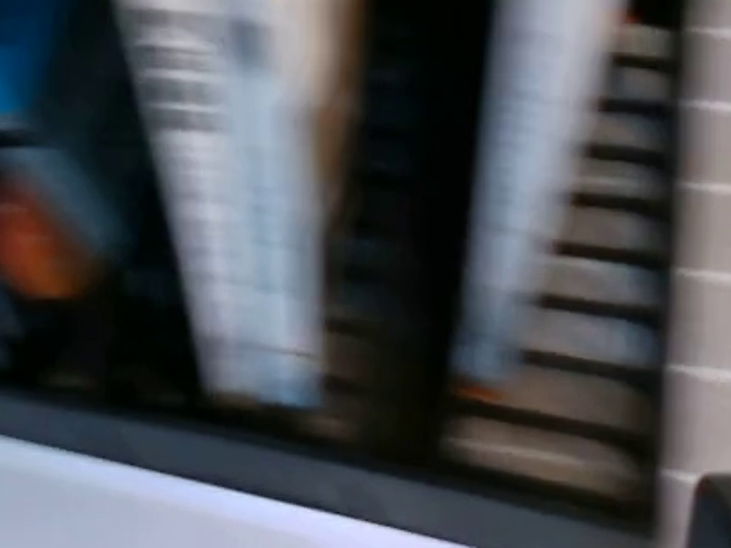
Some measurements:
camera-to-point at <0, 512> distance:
0.359 metres.
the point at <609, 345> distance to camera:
0.398 metres.
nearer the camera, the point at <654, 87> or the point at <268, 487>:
The point at <268, 487>.
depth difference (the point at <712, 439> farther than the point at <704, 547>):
0.269 metres.
